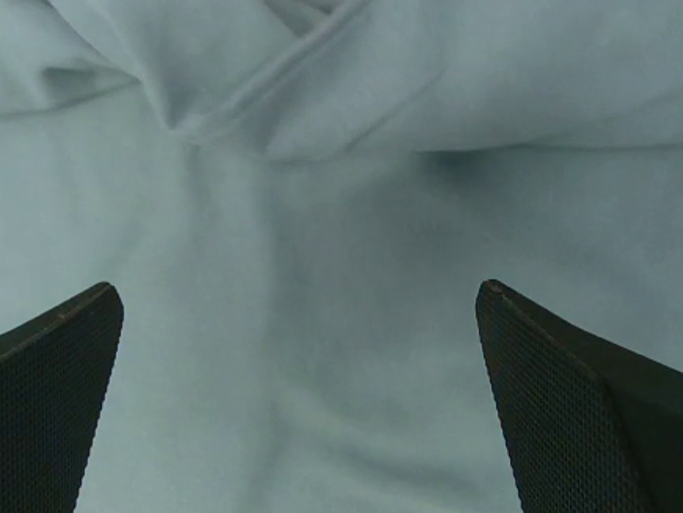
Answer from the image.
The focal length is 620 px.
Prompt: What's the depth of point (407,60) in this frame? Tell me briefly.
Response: I'd estimate 19.0 centimeters.

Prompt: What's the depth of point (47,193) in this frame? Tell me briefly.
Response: I'd estimate 23.2 centimeters.

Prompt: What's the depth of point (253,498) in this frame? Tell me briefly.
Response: I'd estimate 24.1 centimeters.

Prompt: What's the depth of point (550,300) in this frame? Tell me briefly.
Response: I'd estimate 19.6 centimeters.

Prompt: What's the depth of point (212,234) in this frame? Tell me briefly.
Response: I'd estimate 22.0 centimeters.

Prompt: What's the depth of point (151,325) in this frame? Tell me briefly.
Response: I'd estimate 23.5 centimeters.

